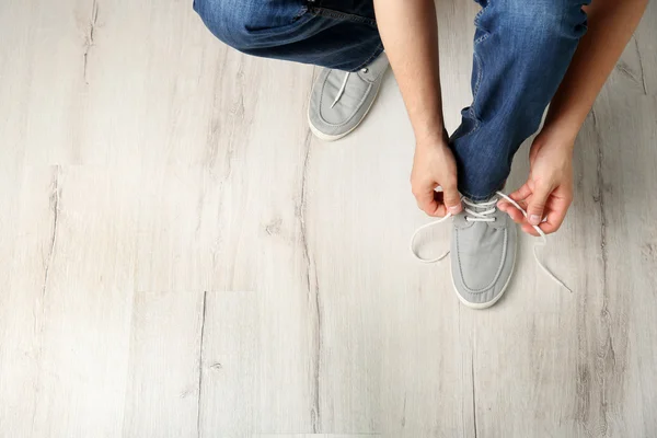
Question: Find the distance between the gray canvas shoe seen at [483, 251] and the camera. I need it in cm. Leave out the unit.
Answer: 136.1

